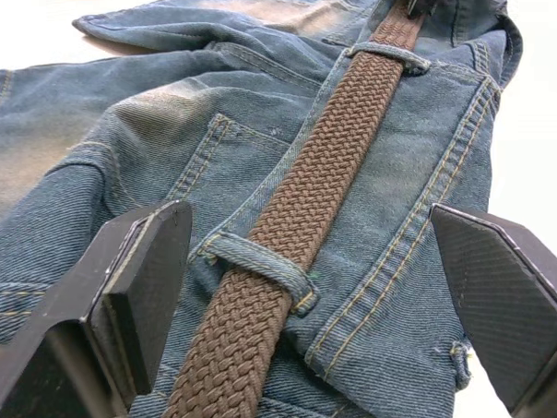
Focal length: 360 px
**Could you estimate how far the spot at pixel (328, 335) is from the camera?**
134 mm

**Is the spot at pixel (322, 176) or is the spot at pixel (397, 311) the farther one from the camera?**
the spot at pixel (322, 176)

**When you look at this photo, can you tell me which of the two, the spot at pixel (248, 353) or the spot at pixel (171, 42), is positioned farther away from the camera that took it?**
the spot at pixel (171, 42)

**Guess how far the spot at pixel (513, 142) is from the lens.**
217 mm

